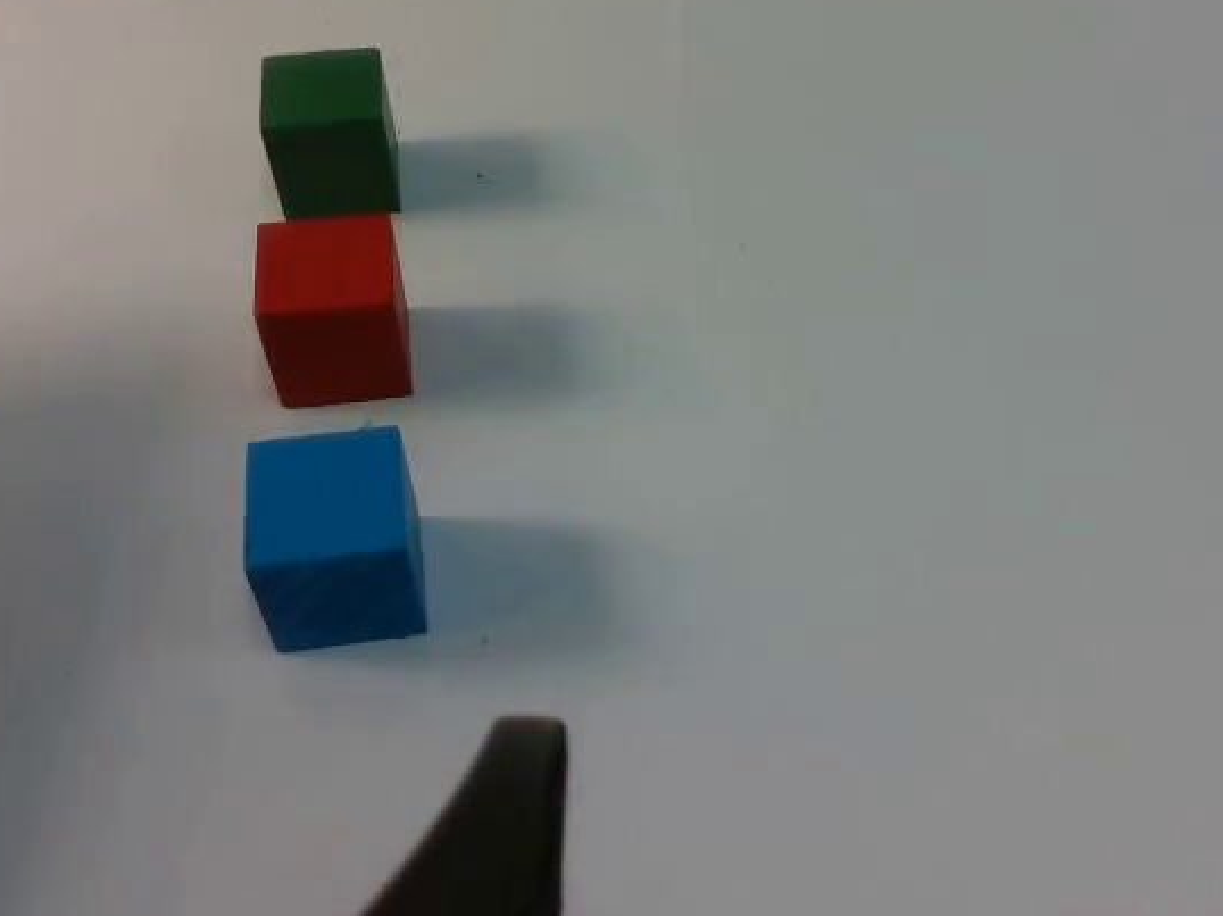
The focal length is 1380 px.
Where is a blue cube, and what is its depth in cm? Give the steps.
Position in the image: (333, 526)
Endpoints: (319, 434), (344, 641)
Size in pixels = √((344 - 319)² + (641 - 434)²) = 209 px
True size ≈ 6.7 cm
Distance = focal length × true size / size in pixels = 1380 × 6.7 / 209 = 44.2 cm
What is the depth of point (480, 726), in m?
0.429
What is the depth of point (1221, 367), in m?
0.525
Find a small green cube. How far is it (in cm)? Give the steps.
Position in the image: (328, 128)
Endpoints: (265, 139), (392, 128)
Size in pixels = √((392 - 265)² + (139 - 128)²) = 127 px
True size ≈ 5.0 cm
Distance = focal length × true size / size in pixels = 1380 × 5.0 / 127 = 54.3 cm
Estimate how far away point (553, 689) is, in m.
0.437
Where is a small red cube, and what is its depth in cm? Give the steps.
Position in the image: (333, 321)
Endpoints: (320, 220), (340, 400)
Size in pixels = √((340 - 320)² + (400 - 220)²) = 181 px
True size ≈ 6.7 cm
Distance = focal length × true size / size in pixels = 1380 × 6.7 / 181 = 51.1 cm
